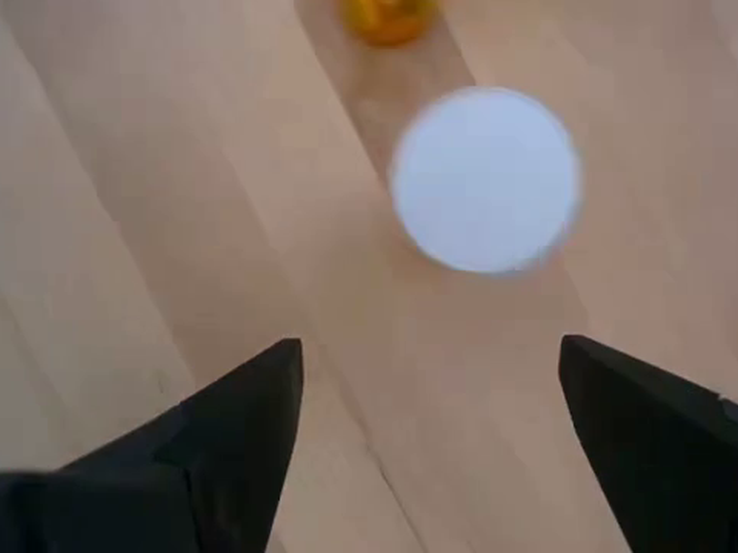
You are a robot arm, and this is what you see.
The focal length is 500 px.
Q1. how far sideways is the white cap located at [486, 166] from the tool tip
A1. Right: 1.4 cm

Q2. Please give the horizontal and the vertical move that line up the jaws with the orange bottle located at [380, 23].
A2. Left: 1.4 cm and up: 7.8 cm

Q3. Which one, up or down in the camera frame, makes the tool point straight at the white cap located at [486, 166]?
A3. Up

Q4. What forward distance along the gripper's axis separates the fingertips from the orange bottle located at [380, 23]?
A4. Approximately 10.1 cm

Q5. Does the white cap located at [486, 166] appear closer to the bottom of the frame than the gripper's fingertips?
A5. No

